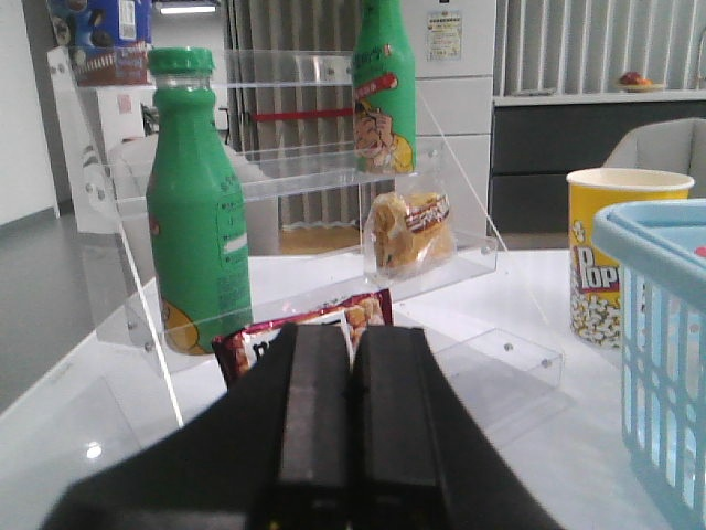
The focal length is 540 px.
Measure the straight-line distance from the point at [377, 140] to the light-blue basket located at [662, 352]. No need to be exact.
32cm
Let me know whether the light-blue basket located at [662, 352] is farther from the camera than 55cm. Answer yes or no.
No
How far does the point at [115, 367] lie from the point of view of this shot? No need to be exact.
58cm
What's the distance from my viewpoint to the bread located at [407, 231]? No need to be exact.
48cm
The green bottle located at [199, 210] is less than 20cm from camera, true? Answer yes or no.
No
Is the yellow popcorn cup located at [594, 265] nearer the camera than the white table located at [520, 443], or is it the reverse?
The white table
